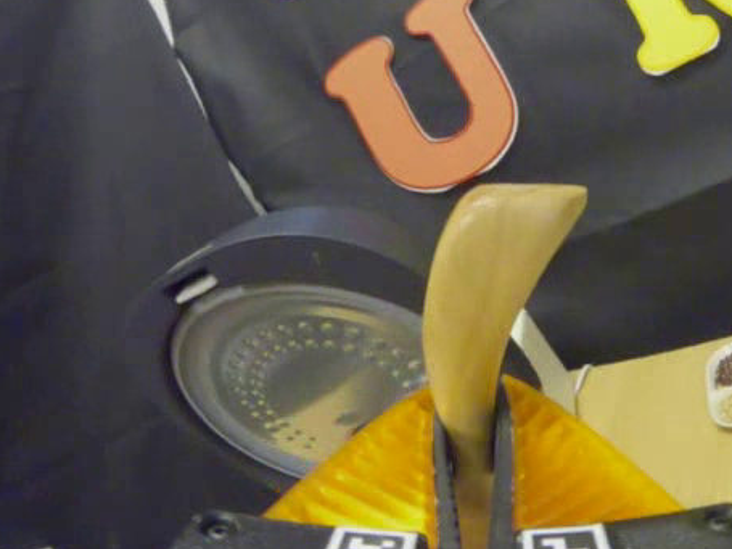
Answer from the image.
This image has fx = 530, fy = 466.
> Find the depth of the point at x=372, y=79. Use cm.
76.8
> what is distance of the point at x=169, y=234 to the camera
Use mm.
908
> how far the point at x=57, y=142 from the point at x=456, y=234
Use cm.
98.9
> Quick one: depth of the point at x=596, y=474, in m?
0.088
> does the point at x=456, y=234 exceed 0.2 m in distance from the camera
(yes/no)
no
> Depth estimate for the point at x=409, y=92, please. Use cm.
74.0
